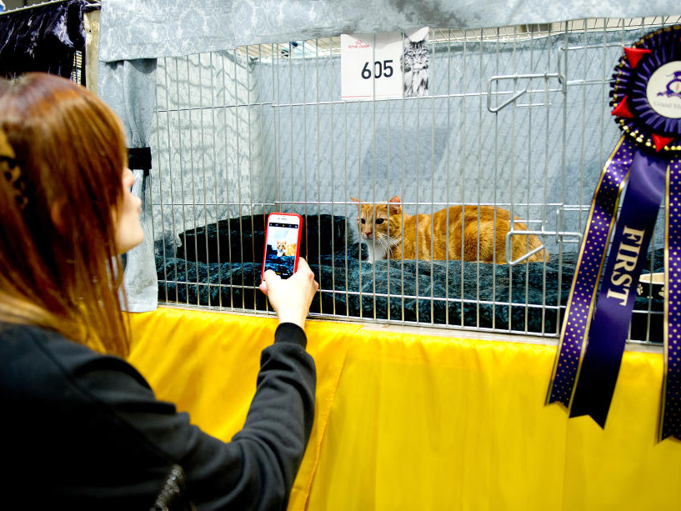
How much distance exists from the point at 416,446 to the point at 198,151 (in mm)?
1666

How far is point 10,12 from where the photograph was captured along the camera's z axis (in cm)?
185

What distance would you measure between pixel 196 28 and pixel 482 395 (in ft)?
3.70

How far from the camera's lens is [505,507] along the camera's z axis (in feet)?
3.48

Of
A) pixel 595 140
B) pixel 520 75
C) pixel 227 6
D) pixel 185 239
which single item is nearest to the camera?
pixel 520 75

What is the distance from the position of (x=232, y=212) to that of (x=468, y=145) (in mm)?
1368

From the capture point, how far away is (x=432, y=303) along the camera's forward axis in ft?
4.04

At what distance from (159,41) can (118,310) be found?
0.99 metres

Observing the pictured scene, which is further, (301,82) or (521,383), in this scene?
(301,82)

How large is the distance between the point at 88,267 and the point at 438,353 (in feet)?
2.55

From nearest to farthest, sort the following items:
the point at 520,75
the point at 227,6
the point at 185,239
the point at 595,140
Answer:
the point at 520,75, the point at 227,6, the point at 185,239, the point at 595,140

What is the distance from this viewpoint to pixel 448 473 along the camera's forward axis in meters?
1.11

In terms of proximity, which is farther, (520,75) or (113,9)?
(113,9)

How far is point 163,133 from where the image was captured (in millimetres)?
2033

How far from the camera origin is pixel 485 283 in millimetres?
1462

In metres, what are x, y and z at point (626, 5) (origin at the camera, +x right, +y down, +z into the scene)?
(0.55, -0.48, 0.96)

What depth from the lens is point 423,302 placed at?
4.31 ft

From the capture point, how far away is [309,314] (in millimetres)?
1364

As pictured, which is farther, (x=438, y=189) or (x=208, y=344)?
(x=438, y=189)

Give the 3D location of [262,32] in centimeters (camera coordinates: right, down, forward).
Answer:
(-19, -54, 124)

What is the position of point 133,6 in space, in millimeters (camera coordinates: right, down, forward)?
(-547, -661, 1370)

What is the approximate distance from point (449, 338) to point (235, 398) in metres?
0.57

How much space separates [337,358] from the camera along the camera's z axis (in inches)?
47.7
